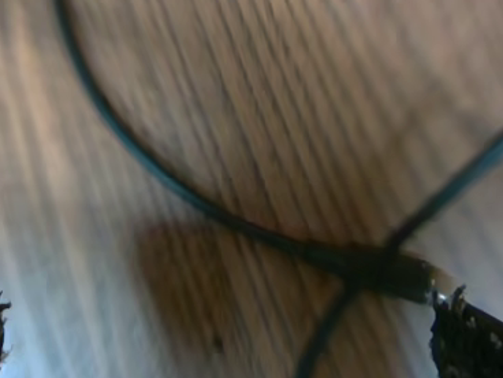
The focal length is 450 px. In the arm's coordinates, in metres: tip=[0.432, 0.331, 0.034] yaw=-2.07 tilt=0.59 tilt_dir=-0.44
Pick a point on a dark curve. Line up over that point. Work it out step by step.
Dark curve: at (362, 277)
Going straight down, the gripper lands at: (224, 294)
Error right in the picture ≈ 0.041 m
Error up in the picture ≈ 0.005 m
Picture right, in the arm's axes = (cos(yaw), sin(yaw)) = (cos(-2.07), sin(-2.07)) = (-0.479, -0.878)
Picture up, in the arm's axes = (-sin(yaw), cos(yaw)) = (0.878, -0.479)
Move = error right × picture right + error up × picture up = 0.041 × (-0.479, -0.878) + 0.005 × (0.878, -0.479) = (-0.015, -0.038) m
New position = tip + move = (0.432, 0.331) + (-0.015, -0.038) = (0.417, 0.293) m
Length of the move = √((-0.015)² + (-0.038)²) = 0.041 m
Lined up to begin with (within 0.02 m)? 0.041 ≥ 0.02, so no
